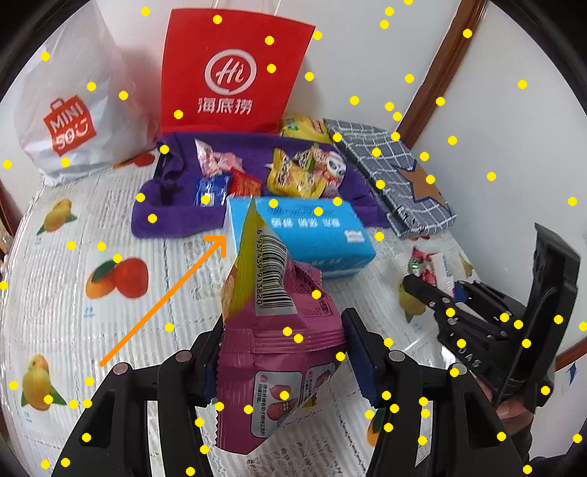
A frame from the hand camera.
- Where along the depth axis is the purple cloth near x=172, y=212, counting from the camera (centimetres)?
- 22.3 centimeters
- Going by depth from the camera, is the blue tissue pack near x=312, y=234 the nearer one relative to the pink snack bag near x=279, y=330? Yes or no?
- No
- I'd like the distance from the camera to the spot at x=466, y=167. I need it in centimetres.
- 46.7 centimeters
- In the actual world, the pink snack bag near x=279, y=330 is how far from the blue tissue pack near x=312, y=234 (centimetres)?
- 15.4 centimeters
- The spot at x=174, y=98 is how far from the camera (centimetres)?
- 27.0 centimeters
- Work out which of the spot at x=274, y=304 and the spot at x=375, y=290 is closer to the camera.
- The spot at x=274, y=304
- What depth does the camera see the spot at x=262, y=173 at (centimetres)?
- 36.1 centimeters
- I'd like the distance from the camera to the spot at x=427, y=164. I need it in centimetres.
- 58.9 centimeters
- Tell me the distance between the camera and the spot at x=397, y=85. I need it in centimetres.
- 46.5 centimeters
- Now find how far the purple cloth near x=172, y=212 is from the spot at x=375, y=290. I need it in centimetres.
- 26.8 centimeters
